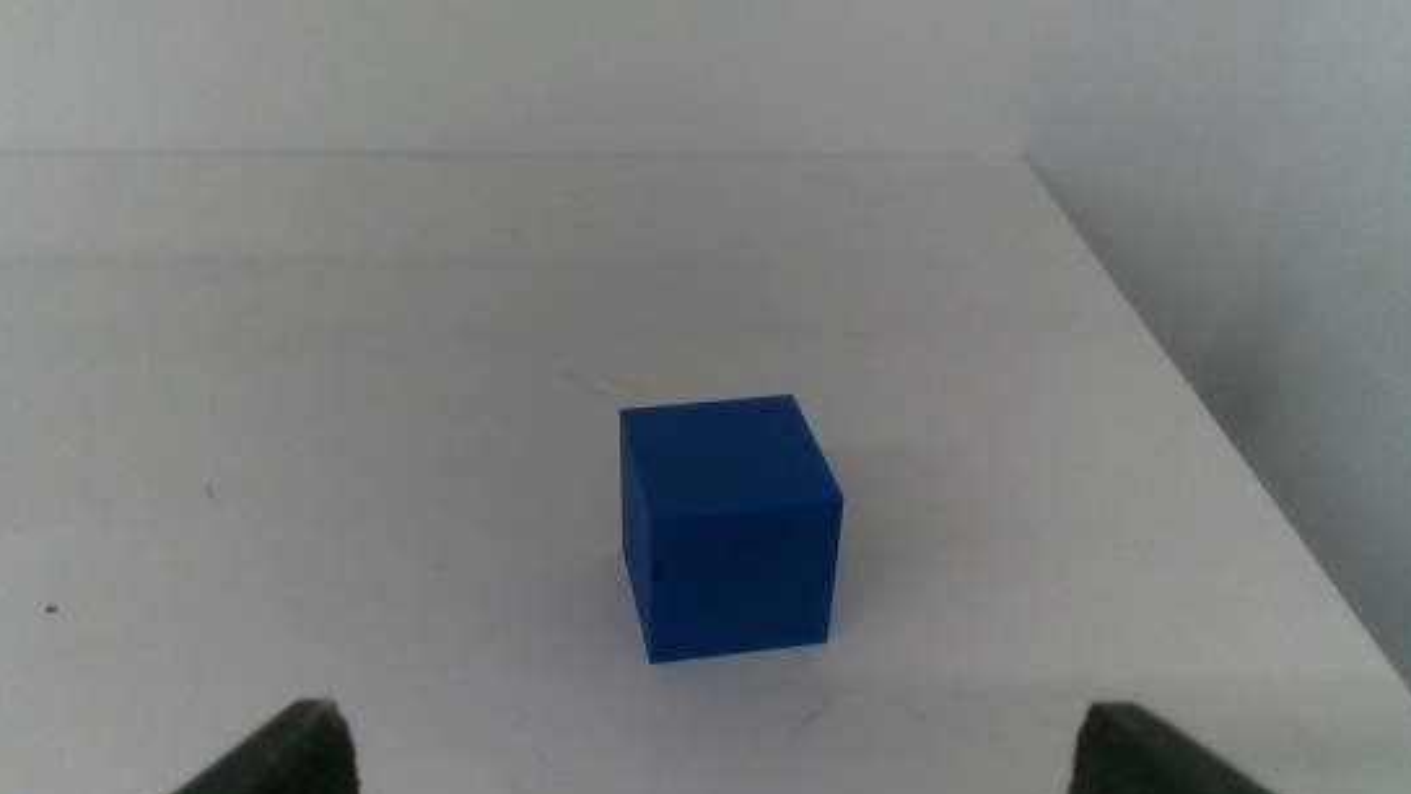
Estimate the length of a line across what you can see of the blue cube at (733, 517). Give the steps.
True size ≈ 6.8 cm
Opposite edges: (723, 400), (745, 651)
Size in pixels = √((745 - 723)² + (651 - 400)²) = 252 px
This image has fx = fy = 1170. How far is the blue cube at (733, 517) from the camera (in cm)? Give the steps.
Distance from the camera = focal length · true size / size in pixels = 1170 · 6.8 / 252 = 31.6 cm
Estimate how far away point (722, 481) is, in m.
0.296
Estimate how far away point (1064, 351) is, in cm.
45.2
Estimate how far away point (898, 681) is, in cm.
30.8
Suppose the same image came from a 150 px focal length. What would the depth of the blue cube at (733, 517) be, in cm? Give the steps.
Distance from the camera = focal length · true size / size in pixels = 150 · 6.8 / 252 = 4.0 cm
